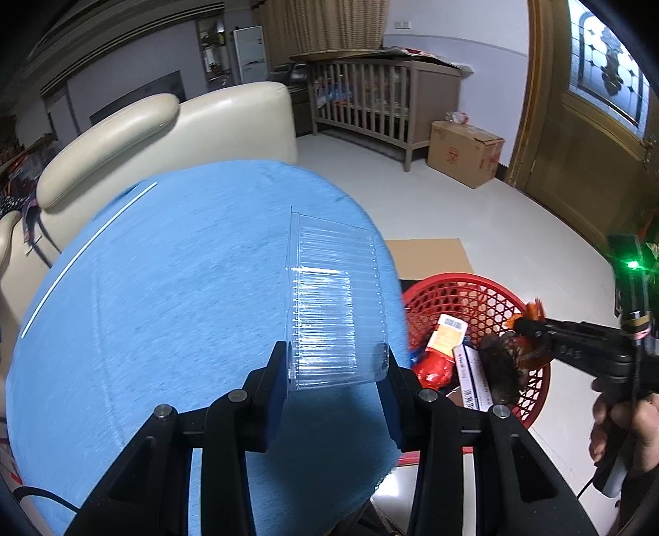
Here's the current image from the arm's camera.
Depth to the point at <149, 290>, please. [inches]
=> 11.3
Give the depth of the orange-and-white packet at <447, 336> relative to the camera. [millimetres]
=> 332
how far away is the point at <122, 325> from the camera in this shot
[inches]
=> 10.0
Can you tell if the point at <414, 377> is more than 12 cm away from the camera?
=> no
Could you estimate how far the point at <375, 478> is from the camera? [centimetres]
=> 15.0
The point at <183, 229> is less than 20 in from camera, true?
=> yes
